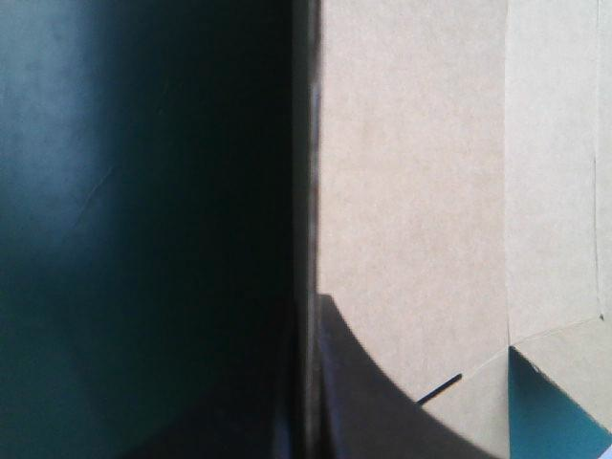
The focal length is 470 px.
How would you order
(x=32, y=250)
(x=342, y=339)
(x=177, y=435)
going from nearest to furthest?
(x=177, y=435), (x=342, y=339), (x=32, y=250)

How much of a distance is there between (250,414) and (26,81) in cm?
15.0

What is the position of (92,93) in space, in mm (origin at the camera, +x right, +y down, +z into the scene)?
(-76, -41, 173)

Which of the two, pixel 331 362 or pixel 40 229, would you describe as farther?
pixel 40 229

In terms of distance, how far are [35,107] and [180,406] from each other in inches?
4.96

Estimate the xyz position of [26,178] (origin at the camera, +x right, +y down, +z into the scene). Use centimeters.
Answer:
(-9.6, -1.0, 16.7)

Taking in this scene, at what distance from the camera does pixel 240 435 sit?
0.205ft

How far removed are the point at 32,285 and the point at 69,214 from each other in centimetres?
2.7

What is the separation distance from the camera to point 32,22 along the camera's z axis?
16.4cm

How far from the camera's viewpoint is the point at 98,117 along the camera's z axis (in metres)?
0.17

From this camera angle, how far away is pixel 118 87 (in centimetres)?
17.6

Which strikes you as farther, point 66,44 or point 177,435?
point 66,44

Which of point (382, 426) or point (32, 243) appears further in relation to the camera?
point (32, 243)

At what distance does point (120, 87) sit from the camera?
0.578 feet

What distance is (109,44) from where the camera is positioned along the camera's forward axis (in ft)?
0.57

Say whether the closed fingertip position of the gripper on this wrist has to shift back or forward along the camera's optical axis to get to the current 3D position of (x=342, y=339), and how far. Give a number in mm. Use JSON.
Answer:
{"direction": "back", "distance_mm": 27}

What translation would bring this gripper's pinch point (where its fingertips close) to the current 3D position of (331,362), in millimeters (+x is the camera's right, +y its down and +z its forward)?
(4, -4, -35)

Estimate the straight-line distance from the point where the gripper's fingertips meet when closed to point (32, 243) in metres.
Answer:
0.11

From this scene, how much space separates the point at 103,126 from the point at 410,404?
14.9 centimetres

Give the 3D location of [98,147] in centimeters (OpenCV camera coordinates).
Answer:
(-7.5, -2.2, 17.5)

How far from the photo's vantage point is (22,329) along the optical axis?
165 mm

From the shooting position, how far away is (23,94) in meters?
0.17

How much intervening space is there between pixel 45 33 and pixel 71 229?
69 millimetres

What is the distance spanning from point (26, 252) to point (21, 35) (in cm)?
7.4

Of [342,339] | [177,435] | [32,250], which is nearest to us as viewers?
[177,435]

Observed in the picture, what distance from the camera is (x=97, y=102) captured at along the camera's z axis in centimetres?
17.4
